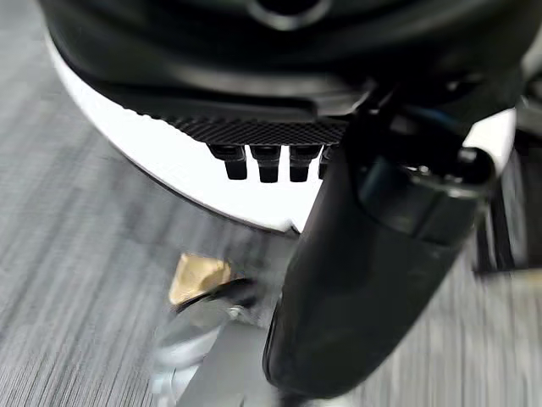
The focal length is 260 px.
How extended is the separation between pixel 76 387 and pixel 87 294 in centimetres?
18.1

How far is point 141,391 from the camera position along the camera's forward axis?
529mm

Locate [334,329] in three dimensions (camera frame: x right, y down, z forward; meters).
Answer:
(0.012, 0.027, 0.061)

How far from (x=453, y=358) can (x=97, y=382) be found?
2.750 ft

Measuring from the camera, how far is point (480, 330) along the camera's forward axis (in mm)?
722

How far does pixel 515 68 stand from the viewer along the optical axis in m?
0.042

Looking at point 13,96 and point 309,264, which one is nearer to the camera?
point 309,264

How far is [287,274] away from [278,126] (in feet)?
0.132

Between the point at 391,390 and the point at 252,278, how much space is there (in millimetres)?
424

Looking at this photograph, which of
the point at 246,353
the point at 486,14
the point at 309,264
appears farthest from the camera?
the point at 246,353

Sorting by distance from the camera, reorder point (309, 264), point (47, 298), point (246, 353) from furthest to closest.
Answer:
point (47, 298)
point (246, 353)
point (309, 264)

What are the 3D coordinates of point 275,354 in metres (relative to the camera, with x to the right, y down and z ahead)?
(-0.003, 0.042, 0.079)

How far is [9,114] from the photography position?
67.9 cm

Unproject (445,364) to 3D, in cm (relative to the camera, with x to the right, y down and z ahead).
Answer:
(41.4, 38.1, 66.9)

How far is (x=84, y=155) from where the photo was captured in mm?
675

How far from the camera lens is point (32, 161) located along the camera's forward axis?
648mm

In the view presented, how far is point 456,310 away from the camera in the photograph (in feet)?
2.379

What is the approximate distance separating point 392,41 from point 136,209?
2.372 feet

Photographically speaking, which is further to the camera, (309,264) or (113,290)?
(113,290)

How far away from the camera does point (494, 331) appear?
0.729 metres

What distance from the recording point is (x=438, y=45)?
4.0cm

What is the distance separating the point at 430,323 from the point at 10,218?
1075 mm

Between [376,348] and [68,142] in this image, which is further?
[68,142]
